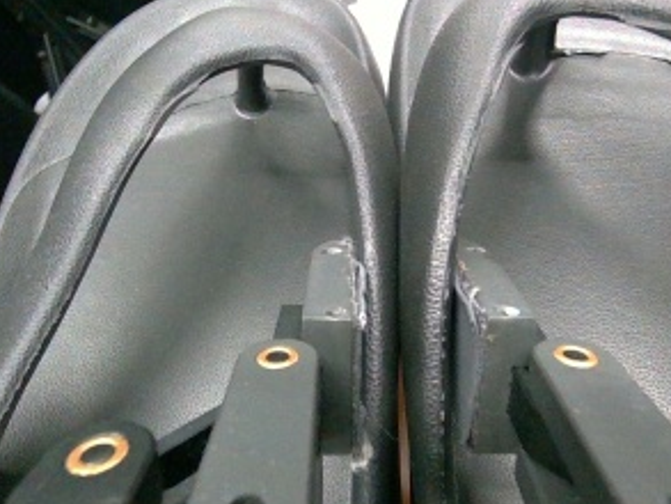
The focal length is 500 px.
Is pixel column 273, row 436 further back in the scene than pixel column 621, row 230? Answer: no
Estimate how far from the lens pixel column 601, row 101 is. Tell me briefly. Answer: Roughly 177 mm from the viewpoint.
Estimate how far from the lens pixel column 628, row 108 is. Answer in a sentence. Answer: I'd say 175 mm.
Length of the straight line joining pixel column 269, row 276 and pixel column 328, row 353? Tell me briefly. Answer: Close to 97 mm.
